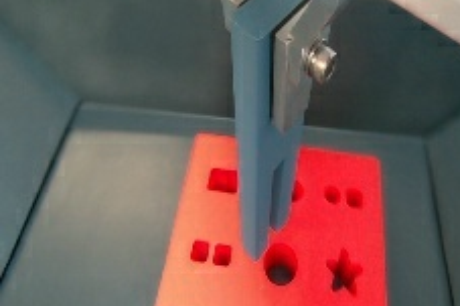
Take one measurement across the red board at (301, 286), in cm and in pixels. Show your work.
True size ≈ 22.7 cm
Edges: (164, 269), (385, 298)
Apparent size = sqrt((385 - 164)^2 + (298 - 269)^2) = 223 px
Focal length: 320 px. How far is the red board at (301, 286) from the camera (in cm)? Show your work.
Distance = focal length * true size / apparent size = 320 * 22.7 / 223 = 32.6 cm
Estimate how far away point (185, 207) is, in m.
0.365
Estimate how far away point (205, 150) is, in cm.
39.8
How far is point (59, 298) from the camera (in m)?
0.375
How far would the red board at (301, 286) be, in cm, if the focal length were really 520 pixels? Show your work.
Distance = focal length * true size / apparent size = 520 * 22.7 / 223 = 52.9 cm
